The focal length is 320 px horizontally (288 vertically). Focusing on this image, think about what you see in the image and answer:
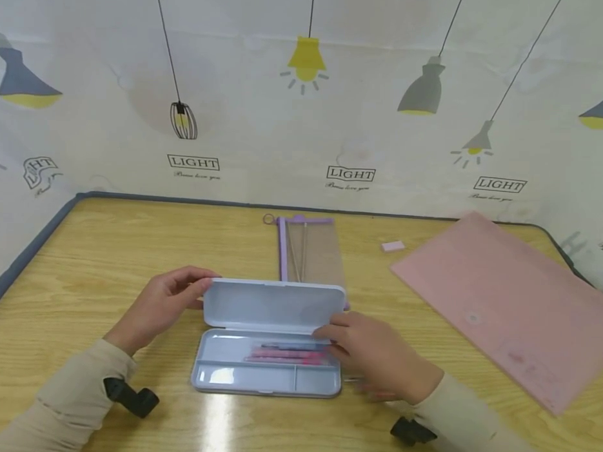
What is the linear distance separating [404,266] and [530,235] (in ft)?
0.984

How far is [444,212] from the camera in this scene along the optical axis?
0.678m

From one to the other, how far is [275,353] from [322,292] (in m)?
0.118

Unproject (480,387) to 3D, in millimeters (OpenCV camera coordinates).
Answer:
(252, 253, 455)

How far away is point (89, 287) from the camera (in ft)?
1.724

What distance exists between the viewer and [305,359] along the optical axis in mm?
455

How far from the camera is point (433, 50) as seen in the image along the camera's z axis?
458mm

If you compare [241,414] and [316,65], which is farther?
[316,65]

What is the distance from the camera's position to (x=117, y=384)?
350 millimetres

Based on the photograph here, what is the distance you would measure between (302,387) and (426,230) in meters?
0.411

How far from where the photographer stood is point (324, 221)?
67.1 cm

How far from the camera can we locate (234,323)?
1.558 feet

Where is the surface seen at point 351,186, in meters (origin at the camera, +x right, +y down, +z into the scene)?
(0.097, -0.085, 0.636)

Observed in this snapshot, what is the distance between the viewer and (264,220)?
65.7 centimetres

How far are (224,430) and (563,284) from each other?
1.953 ft

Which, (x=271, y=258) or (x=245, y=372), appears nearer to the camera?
(x=245, y=372)

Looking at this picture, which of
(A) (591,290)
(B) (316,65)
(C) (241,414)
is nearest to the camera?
(C) (241,414)

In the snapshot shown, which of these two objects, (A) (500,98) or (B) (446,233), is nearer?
(A) (500,98)

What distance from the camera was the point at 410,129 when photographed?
54.8cm

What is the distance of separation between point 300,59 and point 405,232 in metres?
0.401

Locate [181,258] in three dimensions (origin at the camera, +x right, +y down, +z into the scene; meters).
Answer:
(-0.216, 0.066, 0.581)

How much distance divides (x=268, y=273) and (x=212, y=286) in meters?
0.136

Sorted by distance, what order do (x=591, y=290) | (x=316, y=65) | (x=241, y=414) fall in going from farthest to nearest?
(x=591, y=290)
(x=316, y=65)
(x=241, y=414)
